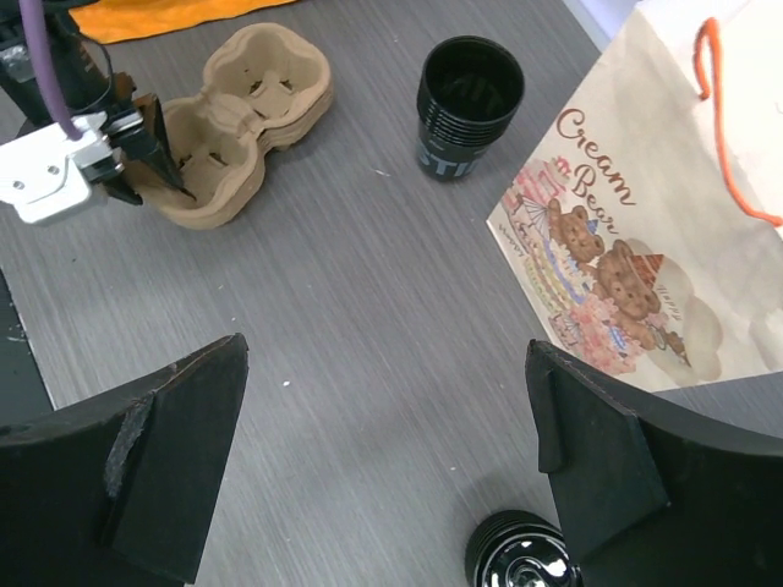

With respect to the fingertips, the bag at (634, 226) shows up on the right side of the frame.
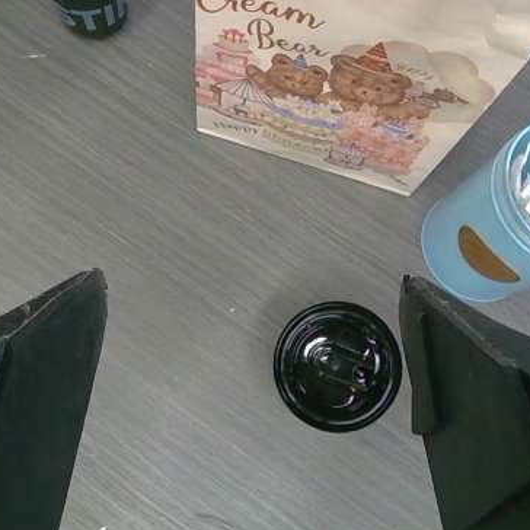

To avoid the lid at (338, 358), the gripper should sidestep left.
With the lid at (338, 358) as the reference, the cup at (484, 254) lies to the right in the picture.
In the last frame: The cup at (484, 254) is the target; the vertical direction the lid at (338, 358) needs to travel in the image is up.
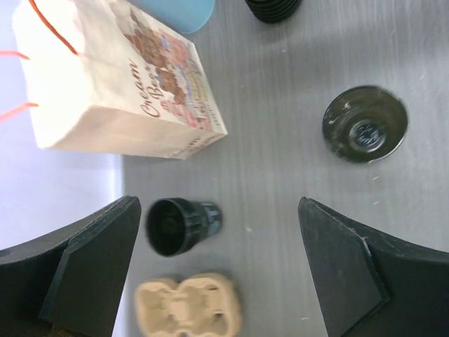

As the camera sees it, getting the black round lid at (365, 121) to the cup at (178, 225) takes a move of 0.281 m left, 0.165 m down and 0.088 m forward.
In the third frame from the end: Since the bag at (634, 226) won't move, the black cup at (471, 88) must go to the right in the image to meet it.
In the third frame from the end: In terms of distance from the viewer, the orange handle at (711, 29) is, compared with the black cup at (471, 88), closer.
